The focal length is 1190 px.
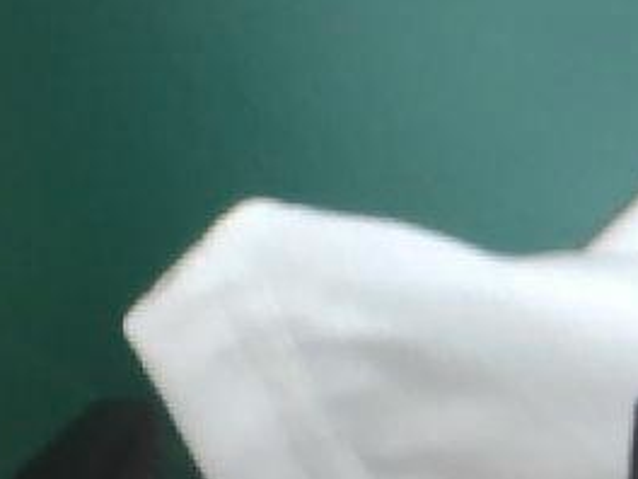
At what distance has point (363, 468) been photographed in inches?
9.00

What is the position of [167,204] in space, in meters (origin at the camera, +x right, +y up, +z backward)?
(-0.030, 0.007, -0.240)

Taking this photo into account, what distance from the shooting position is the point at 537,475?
0.226 m

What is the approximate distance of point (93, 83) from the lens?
0.802 feet

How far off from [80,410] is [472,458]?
7.7 centimetres

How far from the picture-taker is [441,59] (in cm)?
23.5

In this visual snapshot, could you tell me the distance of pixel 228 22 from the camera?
241 millimetres

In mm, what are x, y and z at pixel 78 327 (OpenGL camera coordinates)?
(-47, -17, -241)

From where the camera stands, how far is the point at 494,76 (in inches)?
9.18

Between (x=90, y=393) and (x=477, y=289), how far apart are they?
78 mm

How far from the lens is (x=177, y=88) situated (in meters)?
0.242

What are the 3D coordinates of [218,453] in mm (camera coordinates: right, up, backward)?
(-19, -41, -233)

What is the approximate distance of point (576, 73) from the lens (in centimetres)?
23.1

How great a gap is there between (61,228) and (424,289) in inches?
2.90

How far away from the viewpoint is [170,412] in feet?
0.780

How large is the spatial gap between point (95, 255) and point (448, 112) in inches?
2.98

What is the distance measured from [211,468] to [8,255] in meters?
0.059

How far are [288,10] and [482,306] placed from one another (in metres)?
0.071
